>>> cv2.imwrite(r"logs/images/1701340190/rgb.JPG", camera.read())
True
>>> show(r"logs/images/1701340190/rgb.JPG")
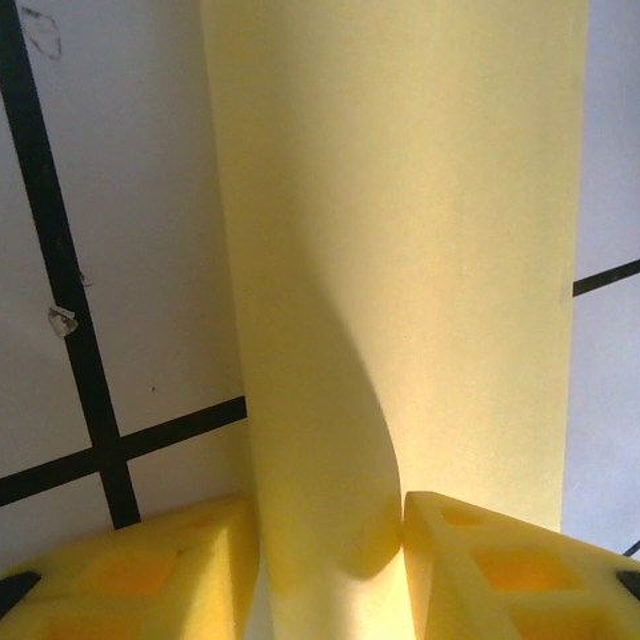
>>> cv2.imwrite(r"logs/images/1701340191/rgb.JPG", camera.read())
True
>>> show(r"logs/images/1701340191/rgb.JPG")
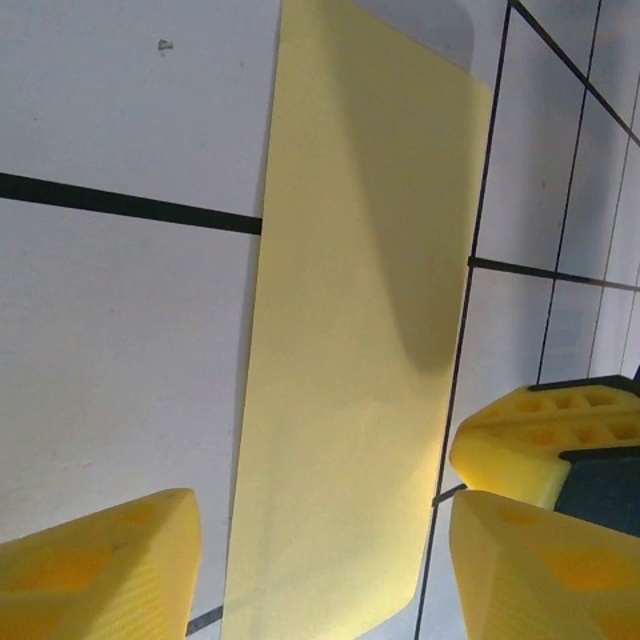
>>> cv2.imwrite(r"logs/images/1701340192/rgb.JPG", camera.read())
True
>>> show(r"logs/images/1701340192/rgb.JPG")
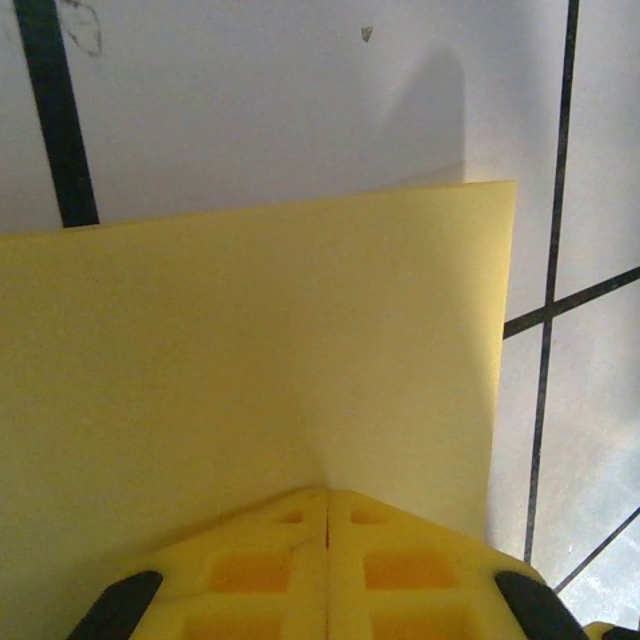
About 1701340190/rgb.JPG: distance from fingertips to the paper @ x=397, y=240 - 2 in
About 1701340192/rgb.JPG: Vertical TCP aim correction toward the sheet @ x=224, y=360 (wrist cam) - up
